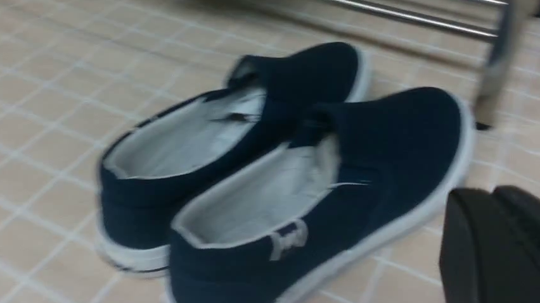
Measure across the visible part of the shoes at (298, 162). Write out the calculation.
Real size ≈ 24.7 cm
Edges: (128, 272), (413, 88)
Size in the image = √((413 - 128)² + (272 - 88)²) = 339 px
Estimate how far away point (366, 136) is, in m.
0.36
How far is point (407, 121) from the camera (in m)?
0.40
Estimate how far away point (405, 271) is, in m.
0.37
